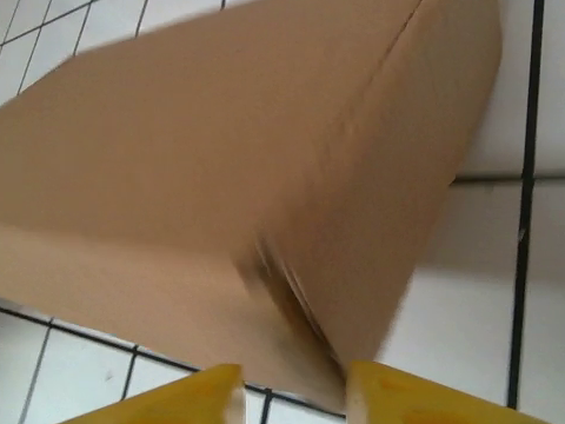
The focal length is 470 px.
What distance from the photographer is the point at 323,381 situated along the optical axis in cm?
10.7

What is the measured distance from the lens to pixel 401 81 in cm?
11.9

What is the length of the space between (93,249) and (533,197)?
0.150 m

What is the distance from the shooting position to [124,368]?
0.269 metres

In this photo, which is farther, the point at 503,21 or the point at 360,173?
the point at 503,21

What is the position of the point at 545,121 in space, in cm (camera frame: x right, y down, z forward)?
(10.0, -3.4, 17.5)

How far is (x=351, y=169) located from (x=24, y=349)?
0.329 m

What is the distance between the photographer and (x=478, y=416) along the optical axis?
0.067 meters

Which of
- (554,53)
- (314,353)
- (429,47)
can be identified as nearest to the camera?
(314,353)

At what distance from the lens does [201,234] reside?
0.099 meters

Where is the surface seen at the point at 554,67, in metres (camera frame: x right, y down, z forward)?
(0.106, -0.056, 0.179)

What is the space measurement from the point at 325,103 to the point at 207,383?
71 mm

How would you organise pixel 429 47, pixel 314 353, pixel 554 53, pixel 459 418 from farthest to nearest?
pixel 554 53, pixel 429 47, pixel 314 353, pixel 459 418

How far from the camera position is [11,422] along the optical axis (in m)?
0.319

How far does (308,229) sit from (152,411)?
0.144 ft

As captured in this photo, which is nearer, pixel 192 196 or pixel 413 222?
pixel 192 196

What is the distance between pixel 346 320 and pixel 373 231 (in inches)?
0.92

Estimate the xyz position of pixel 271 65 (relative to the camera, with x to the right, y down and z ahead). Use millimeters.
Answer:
(-4, -46, 147)

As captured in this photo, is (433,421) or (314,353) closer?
(433,421)

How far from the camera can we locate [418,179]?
138mm

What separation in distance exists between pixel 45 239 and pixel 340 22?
0.366ft

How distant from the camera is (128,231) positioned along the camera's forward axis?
0.114 meters

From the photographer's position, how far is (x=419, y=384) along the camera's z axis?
7.8 centimetres
